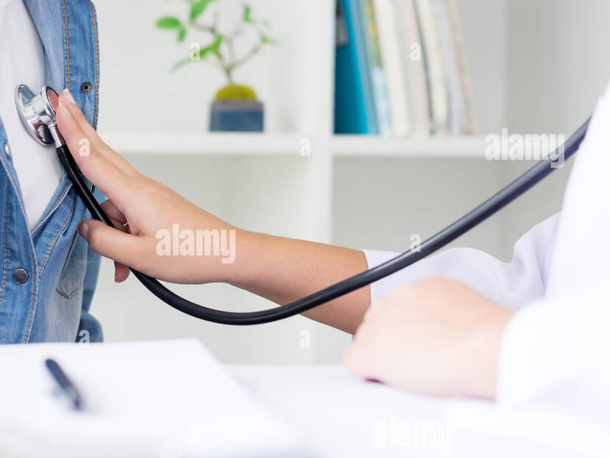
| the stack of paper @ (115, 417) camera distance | 56.9 cm |
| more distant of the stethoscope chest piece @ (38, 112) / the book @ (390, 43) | the book |
